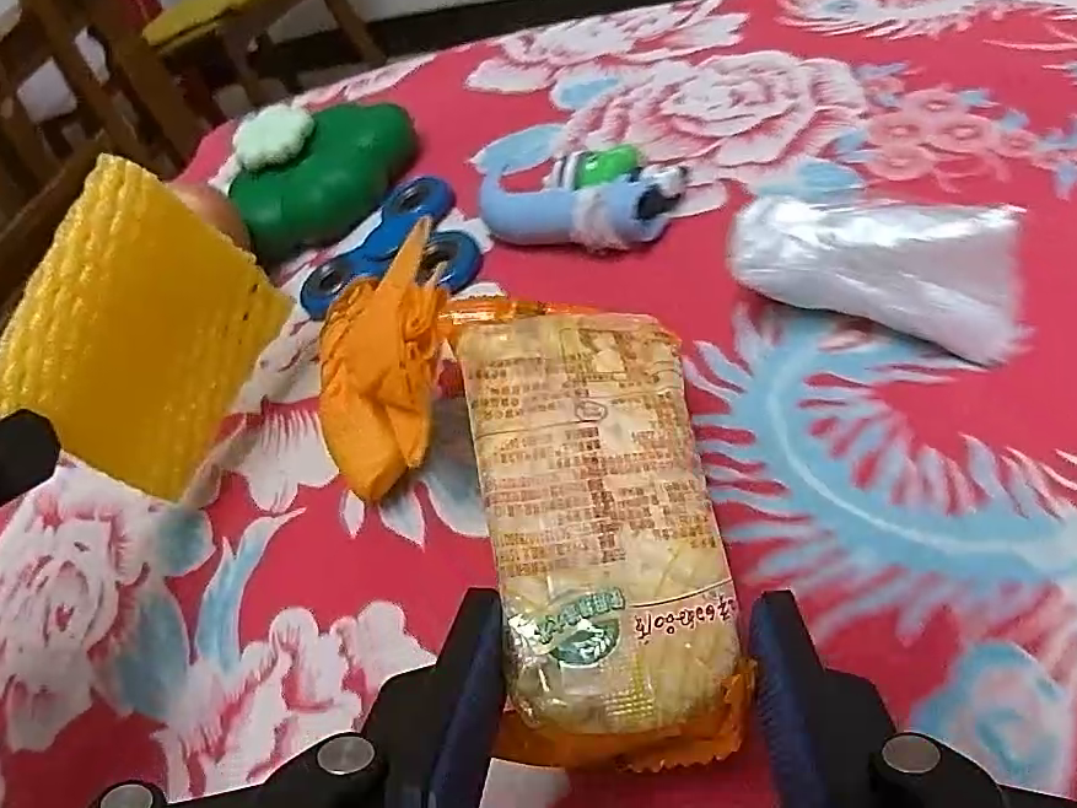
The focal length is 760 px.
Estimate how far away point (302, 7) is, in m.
1.746
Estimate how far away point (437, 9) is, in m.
1.667
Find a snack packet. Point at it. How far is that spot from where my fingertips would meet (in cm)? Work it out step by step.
Where the fingertips would meet: pixel (642, 624), depth: about 12.9 cm
Snack packet: pixel (593, 484), depth: about 12.7 cm
Ahead = object depth - fingertip depth = 12.7 - 12.9 = -0.2 cm
Right of the fingertips: about -0.8 cm
Down from the fingertips: about -2.5 cm
Distance = sqrt(ahead^2 + right^2 + down^2) = sqrt((-0.2)^2 + (-0.8)^2 + (-2.5)^2) = 2.6 cm
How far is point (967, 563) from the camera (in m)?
0.144
